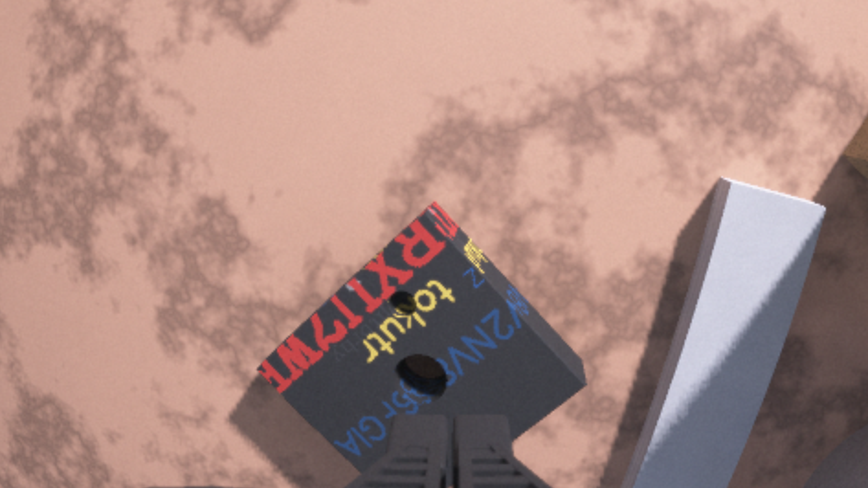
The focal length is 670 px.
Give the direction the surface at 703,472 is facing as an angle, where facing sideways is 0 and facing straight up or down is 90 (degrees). 90
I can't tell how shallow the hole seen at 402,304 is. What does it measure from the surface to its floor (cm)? 0.6
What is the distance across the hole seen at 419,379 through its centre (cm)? 1.4
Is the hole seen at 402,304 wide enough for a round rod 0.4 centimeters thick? Yes
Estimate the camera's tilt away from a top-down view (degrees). 15
